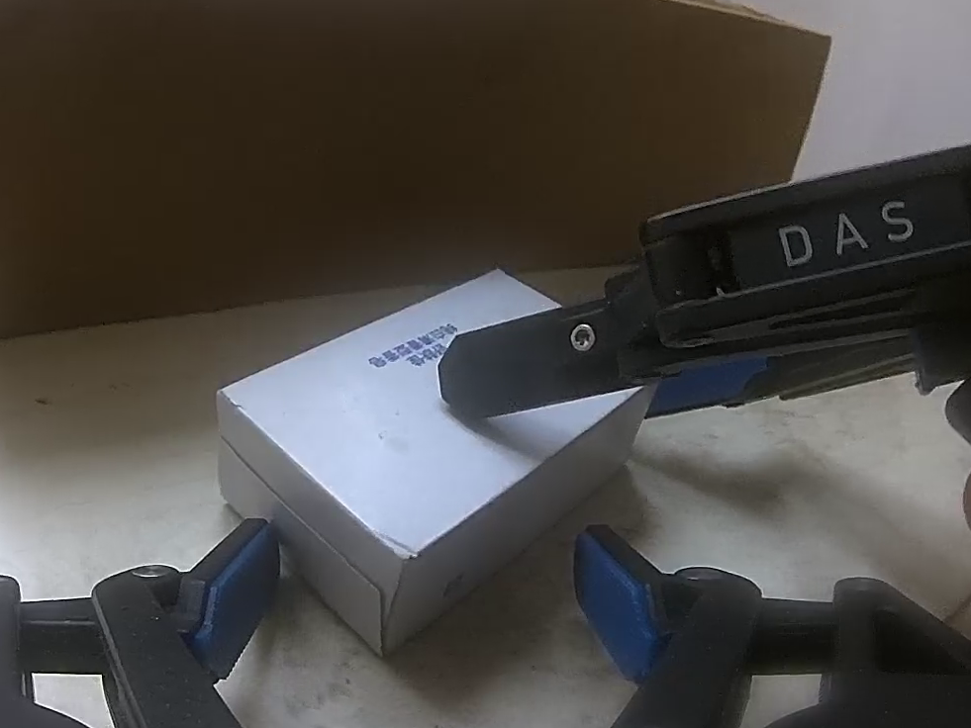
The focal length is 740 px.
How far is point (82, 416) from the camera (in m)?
0.191
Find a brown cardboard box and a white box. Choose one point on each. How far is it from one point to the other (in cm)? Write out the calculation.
Brown cardboard box: at (131, 121), depth: about 18.2 cm
White box: at (395, 504), depth: about 12.8 cm
Difference across the image: about 11.9 cm
Depth difference = 18.2 - 12.8 = 5.4 cm
Straight-line distance = sqrt(difference across the image^2 + depth difference^2) = sqrt(11.9^2 + 5.4^2) = 13.1 cm
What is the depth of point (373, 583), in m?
0.128
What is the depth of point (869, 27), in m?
0.603
